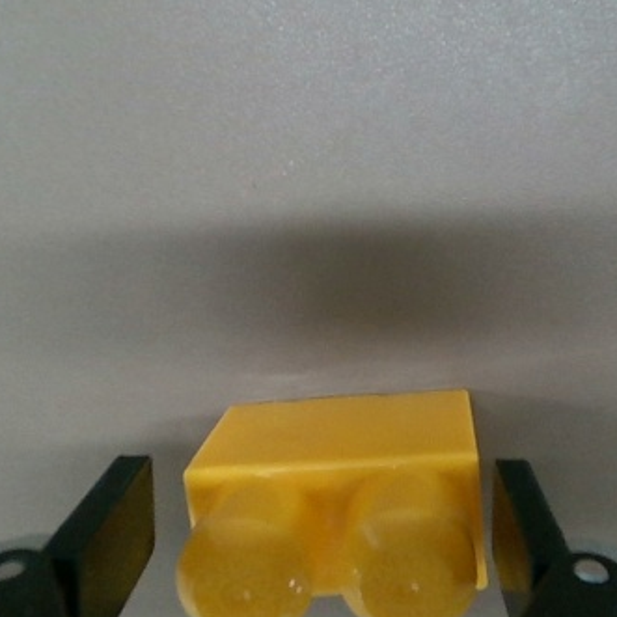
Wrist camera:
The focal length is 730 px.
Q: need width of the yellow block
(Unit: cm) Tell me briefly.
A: Around 5.7cm across.
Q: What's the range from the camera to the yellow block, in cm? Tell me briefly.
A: I'd estimate 14.9cm.
